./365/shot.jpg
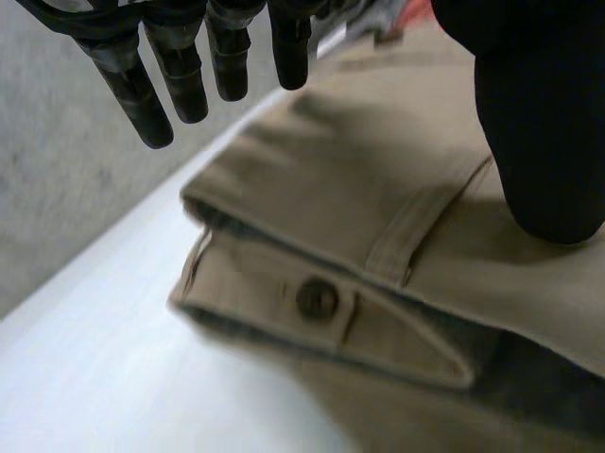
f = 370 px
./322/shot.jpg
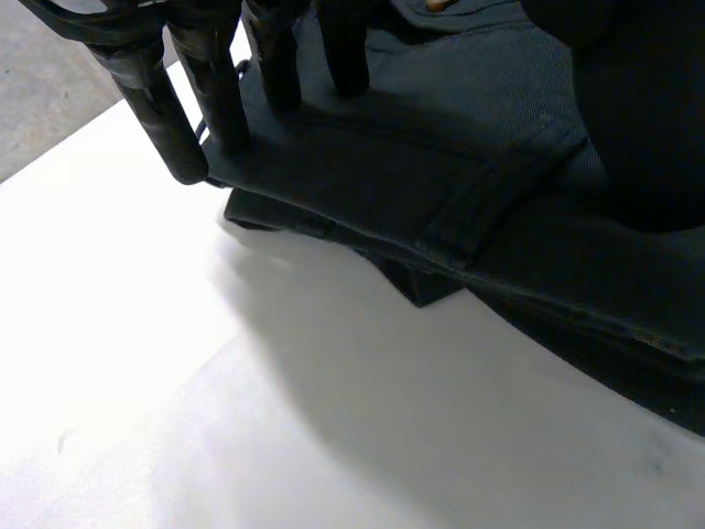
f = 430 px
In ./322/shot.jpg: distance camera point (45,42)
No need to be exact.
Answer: 51 cm.
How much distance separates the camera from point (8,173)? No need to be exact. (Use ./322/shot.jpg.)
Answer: 53 cm.
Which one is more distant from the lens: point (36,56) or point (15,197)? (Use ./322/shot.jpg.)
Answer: Point (36,56).
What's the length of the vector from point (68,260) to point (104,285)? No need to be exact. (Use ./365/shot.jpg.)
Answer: 26 cm.
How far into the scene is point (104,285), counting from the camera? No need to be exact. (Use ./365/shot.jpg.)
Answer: 40 cm.
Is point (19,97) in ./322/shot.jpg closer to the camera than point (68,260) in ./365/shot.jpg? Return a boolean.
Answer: True
